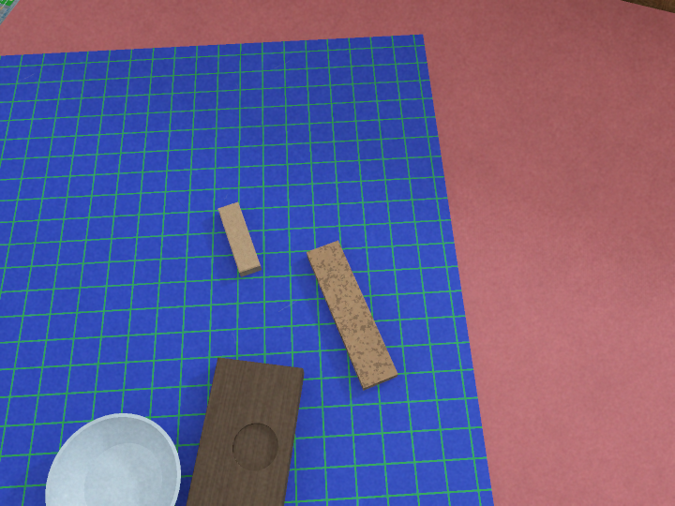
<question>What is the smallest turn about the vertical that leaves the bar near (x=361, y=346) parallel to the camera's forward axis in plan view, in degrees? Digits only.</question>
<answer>21</answer>
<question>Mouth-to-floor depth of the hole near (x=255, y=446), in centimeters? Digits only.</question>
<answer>0.4</answer>
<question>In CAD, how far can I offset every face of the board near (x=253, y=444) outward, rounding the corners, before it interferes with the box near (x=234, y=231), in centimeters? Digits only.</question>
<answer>6.8</answer>
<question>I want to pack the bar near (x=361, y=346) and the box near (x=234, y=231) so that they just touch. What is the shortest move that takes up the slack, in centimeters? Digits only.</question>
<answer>3.7</answer>
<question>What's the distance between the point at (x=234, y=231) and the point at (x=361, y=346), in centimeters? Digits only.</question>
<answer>13.5</answer>
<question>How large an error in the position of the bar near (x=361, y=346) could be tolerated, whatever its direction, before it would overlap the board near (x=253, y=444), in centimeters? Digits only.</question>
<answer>3.5</answer>
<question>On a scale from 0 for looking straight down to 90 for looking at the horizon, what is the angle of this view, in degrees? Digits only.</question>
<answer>24</answer>
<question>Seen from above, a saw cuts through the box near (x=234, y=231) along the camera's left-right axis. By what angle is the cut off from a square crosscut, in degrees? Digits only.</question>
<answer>19</answer>
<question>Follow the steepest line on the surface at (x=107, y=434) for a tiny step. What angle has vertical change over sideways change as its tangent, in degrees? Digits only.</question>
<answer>47</answer>
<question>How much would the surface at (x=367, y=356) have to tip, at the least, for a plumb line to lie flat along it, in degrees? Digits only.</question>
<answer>90</answer>
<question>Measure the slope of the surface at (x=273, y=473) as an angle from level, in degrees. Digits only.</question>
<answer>0</answer>
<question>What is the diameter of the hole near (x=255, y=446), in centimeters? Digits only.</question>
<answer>3.1</answer>
